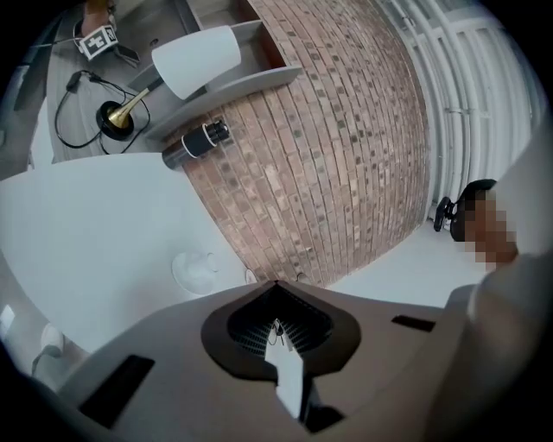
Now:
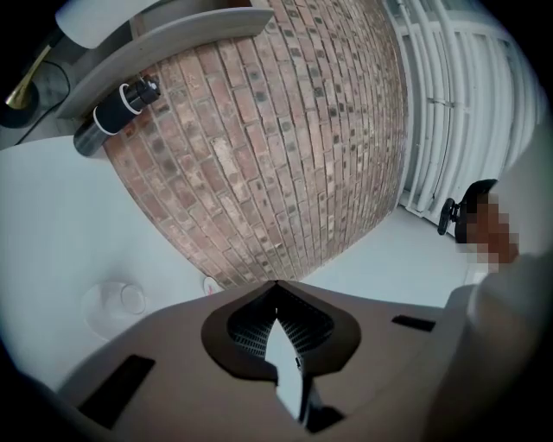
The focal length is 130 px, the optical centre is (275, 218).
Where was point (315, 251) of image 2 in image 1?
[342, 259]
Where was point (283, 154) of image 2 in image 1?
[315, 175]
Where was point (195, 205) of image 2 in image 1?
[249, 211]
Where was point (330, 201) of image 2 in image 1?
[355, 213]
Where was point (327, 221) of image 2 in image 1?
[353, 231]
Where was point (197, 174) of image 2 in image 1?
[252, 189]
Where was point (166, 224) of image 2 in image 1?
[225, 223]
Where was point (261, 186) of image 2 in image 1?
[297, 199]
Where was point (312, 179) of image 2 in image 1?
[338, 194]
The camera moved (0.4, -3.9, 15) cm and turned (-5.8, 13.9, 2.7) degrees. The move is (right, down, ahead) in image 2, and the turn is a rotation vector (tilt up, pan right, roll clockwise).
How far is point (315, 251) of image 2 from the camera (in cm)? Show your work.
Same point in image 1: (342, 259)
Lens distortion: too large to triangulate
Depth ~ 84.7 cm
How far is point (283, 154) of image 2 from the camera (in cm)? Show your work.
Same point in image 1: (315, 175)
Lens distortion: small
Without the rotation = (315, 175) rotated by (5.8, -13.9, -2.7) degrees = (281, 161)
Shift in y = 161 - 154 = 7 px, too small to triangulate
Depth ~ 43.9 cm
